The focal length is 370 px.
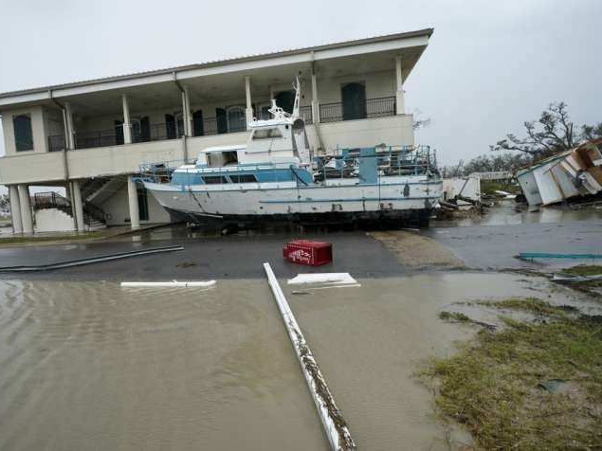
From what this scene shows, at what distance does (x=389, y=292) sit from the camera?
505 centimetres

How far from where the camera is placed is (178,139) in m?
17.0

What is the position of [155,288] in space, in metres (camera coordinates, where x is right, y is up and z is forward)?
(-2.44, -1.05, 6.03)

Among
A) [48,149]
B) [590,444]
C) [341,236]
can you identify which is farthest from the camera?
[48,149]

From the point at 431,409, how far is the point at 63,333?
4.04 metres

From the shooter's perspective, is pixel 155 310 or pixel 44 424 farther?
pixel 155 310

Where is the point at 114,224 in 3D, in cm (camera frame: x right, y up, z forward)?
(-1066, 8, 2052)

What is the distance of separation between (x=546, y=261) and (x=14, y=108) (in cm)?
2302

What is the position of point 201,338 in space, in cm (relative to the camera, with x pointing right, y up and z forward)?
(-105, -119, 382)

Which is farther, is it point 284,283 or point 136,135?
point 136,135

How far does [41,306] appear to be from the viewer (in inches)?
212

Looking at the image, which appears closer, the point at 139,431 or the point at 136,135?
the point at 139,431

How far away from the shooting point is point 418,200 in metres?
12.1

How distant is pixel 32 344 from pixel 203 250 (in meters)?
5.87

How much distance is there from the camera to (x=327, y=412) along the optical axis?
227 cm

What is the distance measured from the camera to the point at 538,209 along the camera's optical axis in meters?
15.7

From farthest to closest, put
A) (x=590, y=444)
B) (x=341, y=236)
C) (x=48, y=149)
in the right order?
(x=48, y=149), (x=341, y=236), (x=590, y=444)

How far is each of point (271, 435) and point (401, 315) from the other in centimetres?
233

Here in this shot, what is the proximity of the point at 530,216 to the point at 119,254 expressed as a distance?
45.5 feet

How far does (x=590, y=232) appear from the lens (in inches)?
356

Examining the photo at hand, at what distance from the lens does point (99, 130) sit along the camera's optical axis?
2075cm

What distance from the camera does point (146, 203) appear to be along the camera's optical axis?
65.9 ft

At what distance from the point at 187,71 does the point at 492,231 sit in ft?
45.4
